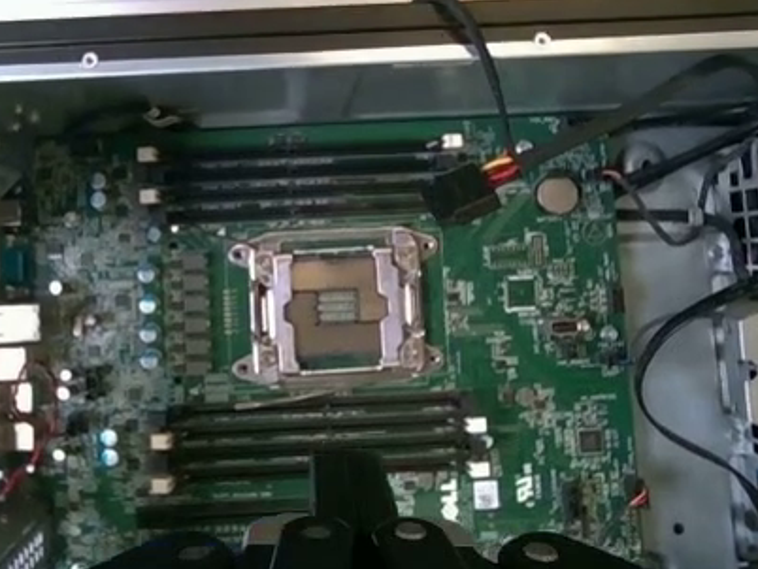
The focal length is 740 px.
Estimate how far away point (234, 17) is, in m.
0.225
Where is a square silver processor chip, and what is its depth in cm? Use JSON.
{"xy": [336, 292], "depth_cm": 36.7}
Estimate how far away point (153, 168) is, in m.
0.362
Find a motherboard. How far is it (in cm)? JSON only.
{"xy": [257, 292], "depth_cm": 36.5}
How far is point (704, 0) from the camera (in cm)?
22.8
